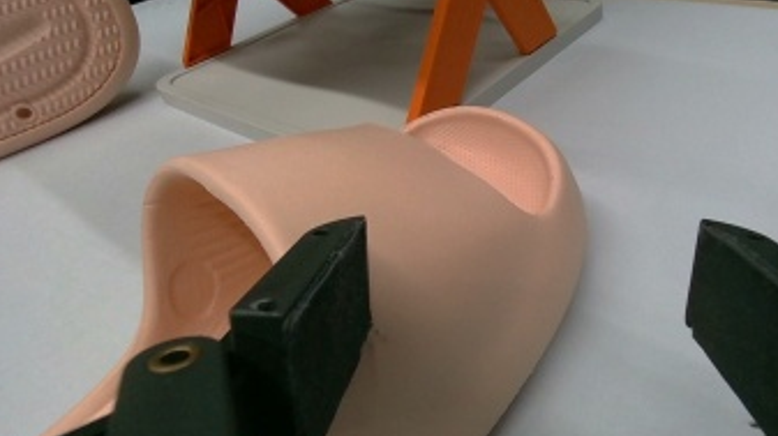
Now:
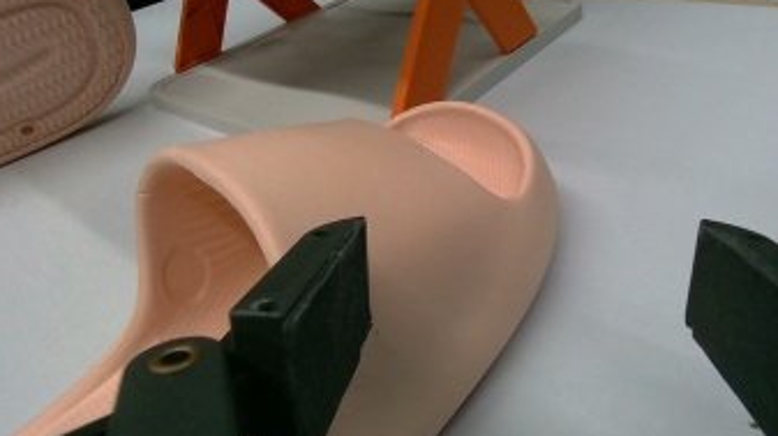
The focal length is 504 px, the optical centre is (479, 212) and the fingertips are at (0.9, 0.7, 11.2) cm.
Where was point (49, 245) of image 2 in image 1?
[51, 246]
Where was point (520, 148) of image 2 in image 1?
[546, 159]
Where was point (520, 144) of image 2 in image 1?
[546, 154]
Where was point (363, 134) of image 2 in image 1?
[379, 142]
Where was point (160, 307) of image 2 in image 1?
[167, 322]
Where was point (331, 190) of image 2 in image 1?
[345, 202]
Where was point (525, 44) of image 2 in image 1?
[544, 45]
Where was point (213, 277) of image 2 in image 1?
[222, 292]
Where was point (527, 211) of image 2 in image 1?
[555, 226]
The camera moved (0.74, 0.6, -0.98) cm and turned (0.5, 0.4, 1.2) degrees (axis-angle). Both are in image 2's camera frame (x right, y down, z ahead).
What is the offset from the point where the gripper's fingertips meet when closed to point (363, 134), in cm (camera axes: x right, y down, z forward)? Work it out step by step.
Same point in image 1: (379, 142)
Lens distortion: small
With the camera's turn undone = (379, 142) rotated by (-0.5, -0.4, -1.2) degrees = (374, 149)
Parallax in y = 149 - 134 = 15 px
Pixels from centre = 149 - 212 = -63 px
Depth = (focal length · move down - pixels from centre · move ahead) / parallax = (504 · 0.6 - (-63) · (-0.98)) / 15 = (302.4 - 61.74) / 15 = 240.66 / 15 = 16.0 cm
Right of the camera = (x - centre x) · depth / focal length = (363 - 479) · 16.0 / 504 = -3.7 cm
Down from the camera = (y - centre y) · depth / focal length = (134 - 212) · 16.0 / 504 = -2.5 cm
Offset = (right, down, depth) - fingertips = (-3.7, -2.5, 16.0) - (0.9, 0.7, 11.2) = (-4.6, -3.2, 4.8) cm
Between the fingers? no
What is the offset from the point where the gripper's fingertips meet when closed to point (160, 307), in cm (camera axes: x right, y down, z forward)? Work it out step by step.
Same point in image 1: (167, 322)
Lens distortion: small
With the camera's turn undone = (167, 322) rotated by (-0.5, -0.4, -1.2) degrees = (164, 334)
Parallax in y = 334 - 307 = 27 px
Pixels from centre = 334 - 212 = 122 px
Depth = (focal length · move down - pixels from centre · move ahead) / parallax = (504 · 0.6 - 122 · (-0.98)) / 27 = (302.4 - (-119.56)) / 27 = 421.96 / 27 = 15.6 cm
Right of the camera = (x - centre x) · depth / focal length = (160 - 479) · 15.6 / 504 = -9.9 cm
Down from the camera = (y - centre y) · depth / focal length = (307 - 212) · 15.6 / 504 = 2.9 cm
Offset = (right, down, depth) - fingertips = (-9.9, 2.9, 15.6) - (0.9, 0.7, 11.2) = (-10.8, 2.2, 4.4) cm
Between the fingers? no
